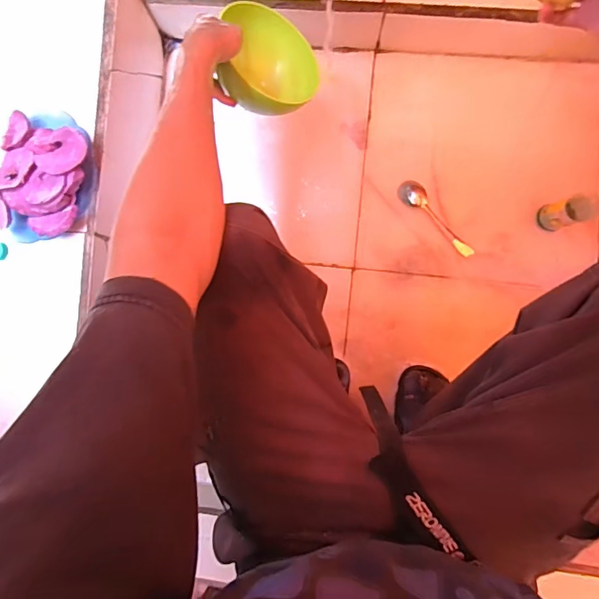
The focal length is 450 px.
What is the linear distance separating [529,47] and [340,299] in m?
0.540

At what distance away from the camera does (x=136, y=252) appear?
0.285m

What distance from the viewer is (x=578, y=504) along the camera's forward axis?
1.247 feet

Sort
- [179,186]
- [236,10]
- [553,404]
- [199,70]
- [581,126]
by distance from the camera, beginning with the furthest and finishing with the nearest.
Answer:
[581,126]
[236,10]
[199,70]
[553,404]
[179,186]

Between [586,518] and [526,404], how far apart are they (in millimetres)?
98

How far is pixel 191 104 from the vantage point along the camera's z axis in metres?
0.378

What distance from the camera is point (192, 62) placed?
1.358 ft

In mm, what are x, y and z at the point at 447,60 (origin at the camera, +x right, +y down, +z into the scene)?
(259, -422, 774)

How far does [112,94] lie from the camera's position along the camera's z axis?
0.622m

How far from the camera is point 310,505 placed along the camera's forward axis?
451 millimetres

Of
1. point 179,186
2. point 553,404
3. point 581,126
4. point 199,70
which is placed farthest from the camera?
point 581,126

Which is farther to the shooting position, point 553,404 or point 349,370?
point 349,370

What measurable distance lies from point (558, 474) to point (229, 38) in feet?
1.707

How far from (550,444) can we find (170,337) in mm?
324

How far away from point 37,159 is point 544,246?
0.778 metres

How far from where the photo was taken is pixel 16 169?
560mm

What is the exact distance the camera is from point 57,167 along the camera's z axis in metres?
0.559

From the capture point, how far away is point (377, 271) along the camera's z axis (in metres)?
0.778

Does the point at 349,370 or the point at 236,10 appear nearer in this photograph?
the point at 236,10

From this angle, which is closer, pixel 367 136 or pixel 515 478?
pixel 515 478

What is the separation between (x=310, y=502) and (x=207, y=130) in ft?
1.195

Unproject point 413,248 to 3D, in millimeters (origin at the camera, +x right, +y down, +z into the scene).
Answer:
(194, -90, 769)

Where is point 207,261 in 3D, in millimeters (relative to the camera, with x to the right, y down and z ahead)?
(-68, -29, 324)
